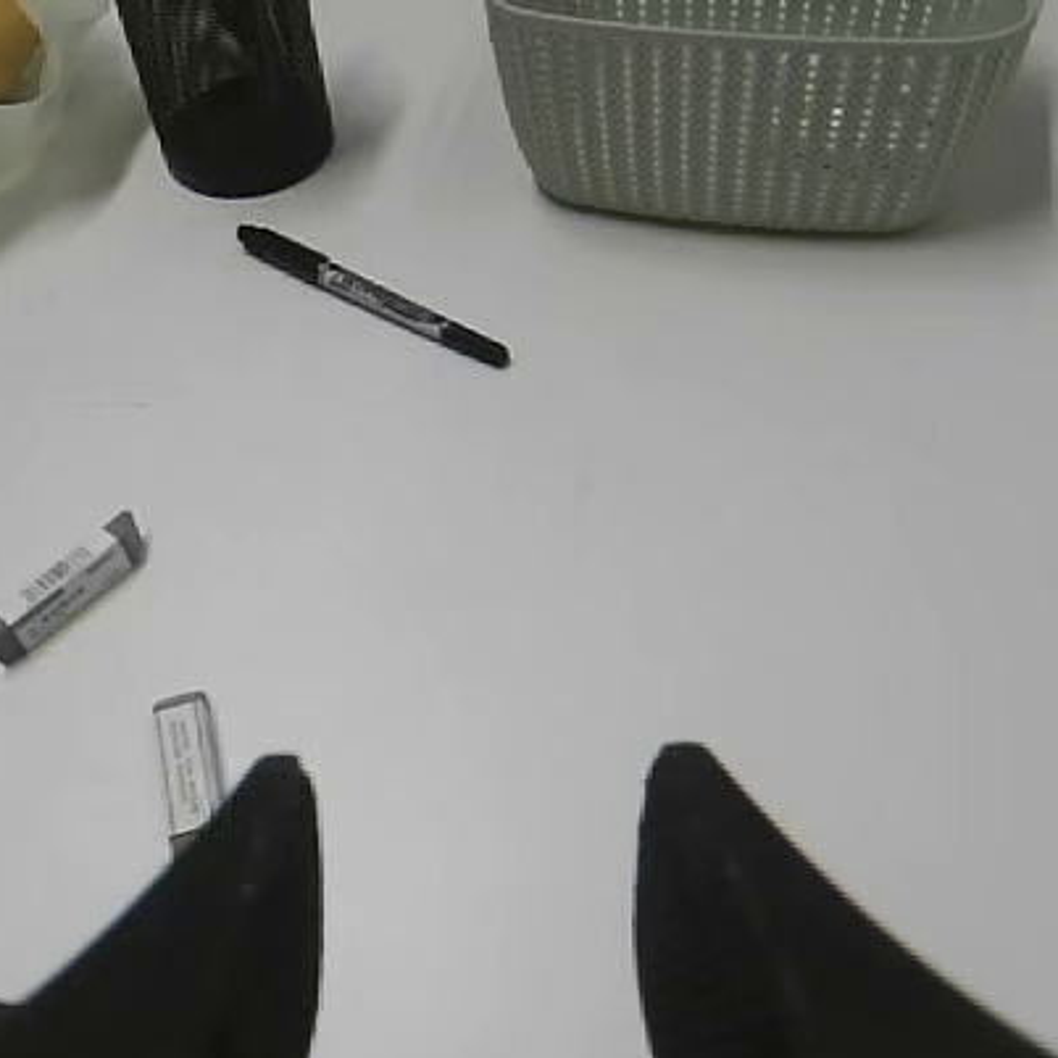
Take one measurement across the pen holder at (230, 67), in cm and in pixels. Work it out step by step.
Physical size ~ 7.3 cm
Opposite edges: (149, 106), (322, 71)
Apparent size = sqrt((322 - 149)**2 + (106 - 71)**2) = 177 px
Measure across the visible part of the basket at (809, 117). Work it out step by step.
Physical size ~ 17.6 cm
Opposite edges: (511, 115), (993, 115)
Apparent size = 993 - 511 = 482 px
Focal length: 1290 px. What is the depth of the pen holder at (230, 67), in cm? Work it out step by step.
Depth = focal length * physical size / apparent size = 1290 * 7.3 / 177 = 53.2 cm
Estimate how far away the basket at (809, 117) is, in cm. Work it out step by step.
Depth = focal length * physical size / apparent size = 1290 * 17.6 / 482 = 47.1 cm
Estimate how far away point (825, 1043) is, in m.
0.074
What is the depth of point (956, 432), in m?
0.445
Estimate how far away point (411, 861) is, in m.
0.365
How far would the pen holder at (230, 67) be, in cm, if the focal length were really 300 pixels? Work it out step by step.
Depth = focal length * physical size / apparent size = 300 * 7.3 / 177 = 12.4 cm
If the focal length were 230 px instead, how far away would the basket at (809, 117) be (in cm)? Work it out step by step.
Depth = focal length * physical size / apparent size = 230 * 17.6 / 482 = 8.4 cm
